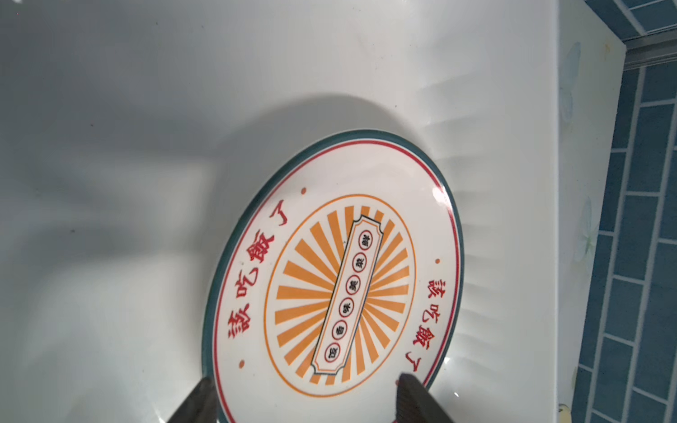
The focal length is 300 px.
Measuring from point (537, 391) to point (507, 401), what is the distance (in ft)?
0.085

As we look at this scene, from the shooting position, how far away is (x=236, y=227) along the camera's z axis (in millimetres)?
133

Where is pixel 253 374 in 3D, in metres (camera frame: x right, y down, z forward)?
(-0.041, 0.073, 0.141)

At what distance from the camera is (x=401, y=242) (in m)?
0.191

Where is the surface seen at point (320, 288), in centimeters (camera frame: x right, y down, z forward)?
(-1.1, 3.9, 16.3)

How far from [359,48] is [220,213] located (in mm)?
107

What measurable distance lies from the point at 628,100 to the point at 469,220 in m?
0.508

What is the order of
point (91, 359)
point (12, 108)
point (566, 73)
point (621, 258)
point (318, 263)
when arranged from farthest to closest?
point (621, 258), point (566, 73), point (318, 263), point (91, 359), point (12, 108)

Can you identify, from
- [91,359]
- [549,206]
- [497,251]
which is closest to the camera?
[91,359]

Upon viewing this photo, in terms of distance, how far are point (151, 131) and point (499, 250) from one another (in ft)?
0.672

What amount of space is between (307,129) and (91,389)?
0.454ft

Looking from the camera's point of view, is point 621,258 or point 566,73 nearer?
point 566,73

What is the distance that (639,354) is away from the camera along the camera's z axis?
52.3cm

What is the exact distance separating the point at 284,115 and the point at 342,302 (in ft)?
0.330

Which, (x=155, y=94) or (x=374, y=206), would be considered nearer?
(x=155, y=94)

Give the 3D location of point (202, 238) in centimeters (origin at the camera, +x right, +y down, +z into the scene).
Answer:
(-6.1, 1.1, 12.8)

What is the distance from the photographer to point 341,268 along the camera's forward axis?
17.0 centimetres

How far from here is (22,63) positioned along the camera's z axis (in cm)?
8.5

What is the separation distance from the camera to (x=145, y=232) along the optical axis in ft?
0.373

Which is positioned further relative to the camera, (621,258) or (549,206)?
(621,258)

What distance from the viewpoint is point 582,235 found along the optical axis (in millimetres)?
456

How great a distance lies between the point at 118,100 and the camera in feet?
0.334

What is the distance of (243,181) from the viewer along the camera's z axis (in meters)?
0.136
